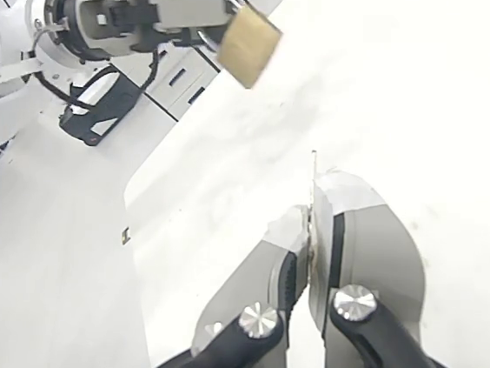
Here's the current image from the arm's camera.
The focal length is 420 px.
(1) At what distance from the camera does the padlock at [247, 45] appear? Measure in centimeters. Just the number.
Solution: 28.0
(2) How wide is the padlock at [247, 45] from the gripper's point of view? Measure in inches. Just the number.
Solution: 1.4
